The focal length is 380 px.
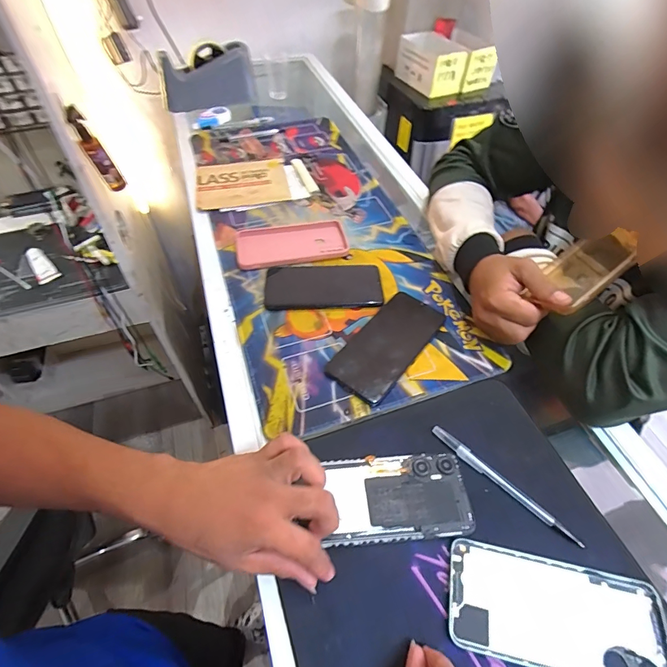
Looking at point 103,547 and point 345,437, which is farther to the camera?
point 103,547

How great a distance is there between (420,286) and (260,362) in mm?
248

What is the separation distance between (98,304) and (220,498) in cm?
77.4

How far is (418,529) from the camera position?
341 millimetres

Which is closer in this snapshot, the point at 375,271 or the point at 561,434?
the point at 375,271

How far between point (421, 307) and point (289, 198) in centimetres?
31.3

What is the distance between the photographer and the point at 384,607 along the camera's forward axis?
0.314 m

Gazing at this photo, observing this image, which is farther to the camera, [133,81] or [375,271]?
[133,81]

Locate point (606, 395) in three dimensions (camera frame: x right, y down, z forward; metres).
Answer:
(0.262, 0.059, 0.368)

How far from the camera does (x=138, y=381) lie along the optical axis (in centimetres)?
155.2

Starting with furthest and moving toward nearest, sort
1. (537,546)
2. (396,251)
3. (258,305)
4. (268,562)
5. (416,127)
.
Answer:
(416,127) → (396,251) → (258,305) → (537,546) → (268,562)

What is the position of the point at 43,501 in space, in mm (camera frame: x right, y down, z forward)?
(-240, 139, 317)

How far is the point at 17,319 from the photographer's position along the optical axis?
832 mm

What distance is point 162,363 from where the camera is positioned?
3.656 feet

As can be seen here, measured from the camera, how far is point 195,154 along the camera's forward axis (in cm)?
72.8

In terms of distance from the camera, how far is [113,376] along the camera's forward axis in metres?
1.520

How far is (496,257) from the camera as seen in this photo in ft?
1.479

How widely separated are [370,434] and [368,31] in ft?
3.492

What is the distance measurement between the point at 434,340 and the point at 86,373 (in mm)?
1483

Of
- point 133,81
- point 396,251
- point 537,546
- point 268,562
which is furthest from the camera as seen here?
point 133,81

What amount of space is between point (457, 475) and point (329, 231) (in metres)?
0.396

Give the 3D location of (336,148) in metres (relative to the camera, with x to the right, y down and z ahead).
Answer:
(0.006, -0.367, 0.762)

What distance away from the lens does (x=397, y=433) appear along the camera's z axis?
397 mm
